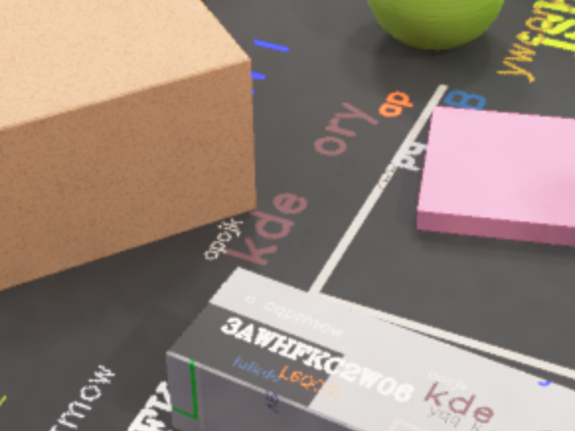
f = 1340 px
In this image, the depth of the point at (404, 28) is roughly 610 mm.
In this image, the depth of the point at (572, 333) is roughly 491 mm.
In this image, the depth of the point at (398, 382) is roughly 424 mm.
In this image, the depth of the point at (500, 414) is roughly 414 mm.
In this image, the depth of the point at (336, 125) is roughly 590 mm.
